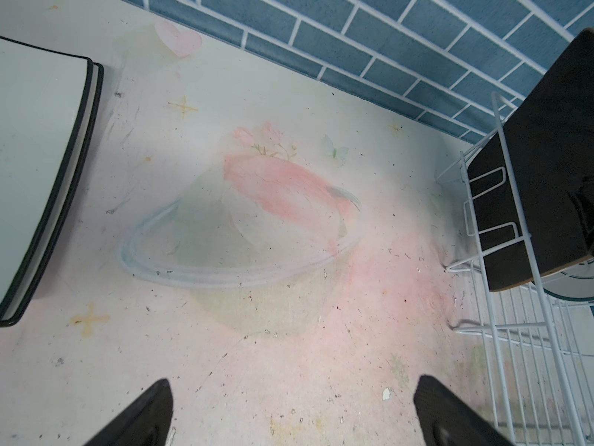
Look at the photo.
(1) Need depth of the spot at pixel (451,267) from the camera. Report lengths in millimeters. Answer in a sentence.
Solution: The z-distance from the camera to the spot at pixel (451,267) is 358 millimeters.
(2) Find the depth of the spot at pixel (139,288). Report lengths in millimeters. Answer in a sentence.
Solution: The range from the camera to the spot at pixel (139,288) is 206 millimeters.
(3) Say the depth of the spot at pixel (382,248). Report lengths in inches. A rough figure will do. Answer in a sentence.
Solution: In this image, the depth of the spot at pixel (382,248) is roughly 13 inches.
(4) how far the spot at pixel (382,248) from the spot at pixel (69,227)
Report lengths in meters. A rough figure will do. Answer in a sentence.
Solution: As the crow flies, the spot at pixel (382,248) to the spot at pixel (69,227) is 0.33 meters.
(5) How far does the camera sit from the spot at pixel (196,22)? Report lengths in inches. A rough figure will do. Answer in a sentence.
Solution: Along the camera's viewing axis, the spot at pixel (196,22) is 14 inches out.
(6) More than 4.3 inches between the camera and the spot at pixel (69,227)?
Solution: yes
